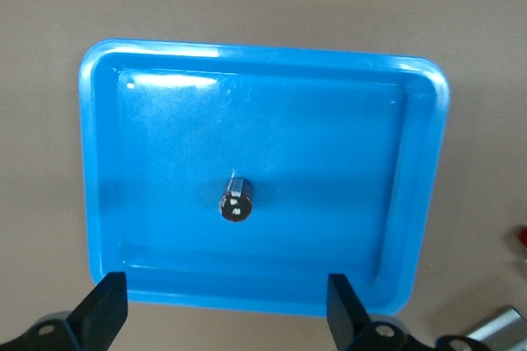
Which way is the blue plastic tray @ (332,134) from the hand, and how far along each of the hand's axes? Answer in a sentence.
Travel 9.4 cm to the right, 7.6 cm up and 18.5 cm forward.
